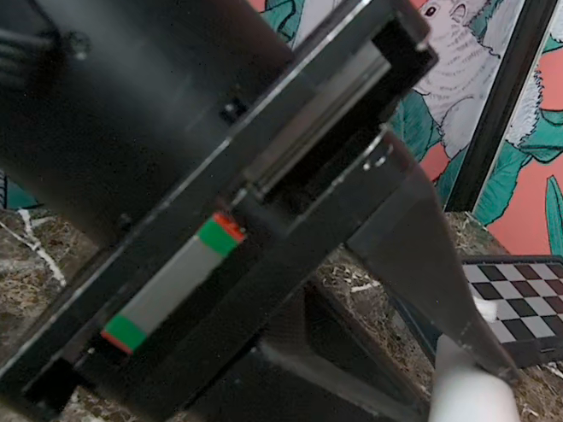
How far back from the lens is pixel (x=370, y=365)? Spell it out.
sixteen centimetres

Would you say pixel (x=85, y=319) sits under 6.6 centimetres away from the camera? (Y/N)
N

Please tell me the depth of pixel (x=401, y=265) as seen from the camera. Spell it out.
twelve centimetres

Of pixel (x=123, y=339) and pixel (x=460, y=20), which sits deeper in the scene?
pixel (x=460, y=20)

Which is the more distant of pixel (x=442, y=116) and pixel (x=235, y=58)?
pixel (x=442, y=116)

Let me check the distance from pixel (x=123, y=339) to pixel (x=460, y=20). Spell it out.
sixty-five centimetres

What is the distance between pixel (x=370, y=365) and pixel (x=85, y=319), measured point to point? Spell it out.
seven centimetres

